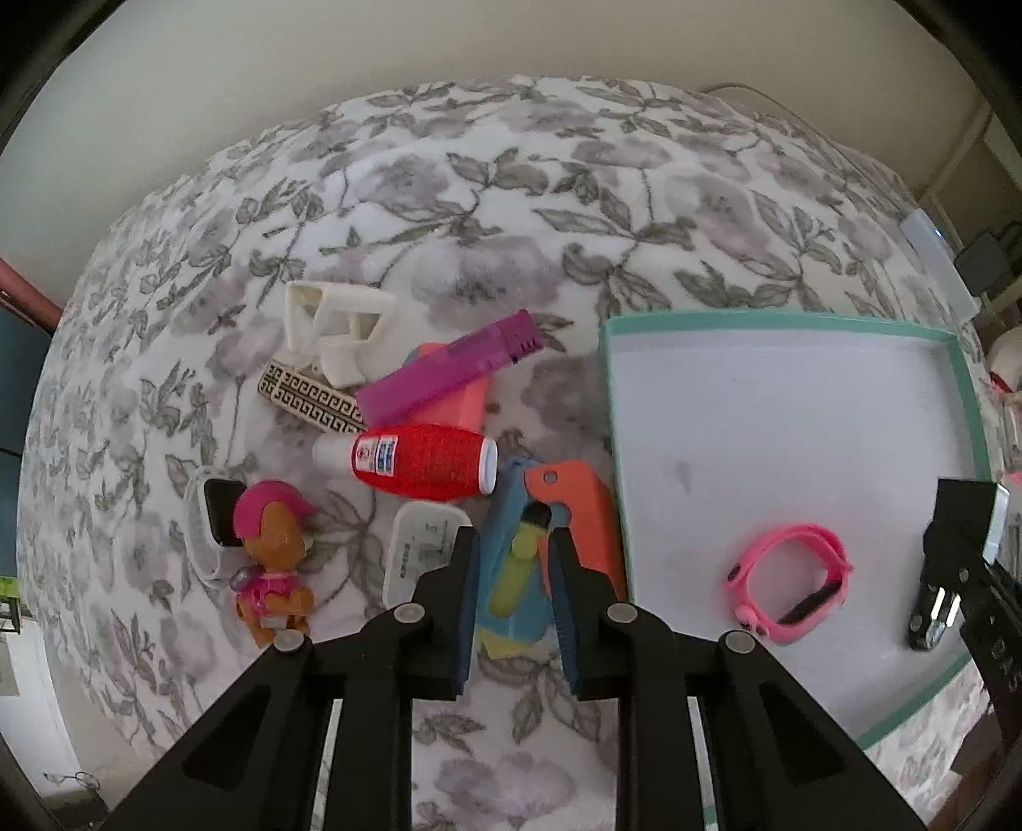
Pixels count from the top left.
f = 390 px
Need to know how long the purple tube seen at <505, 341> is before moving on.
7.9 centimetres

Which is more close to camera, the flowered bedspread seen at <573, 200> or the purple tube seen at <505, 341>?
The purple tube

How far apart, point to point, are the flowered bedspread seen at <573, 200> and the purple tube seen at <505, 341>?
12.6 centimetres

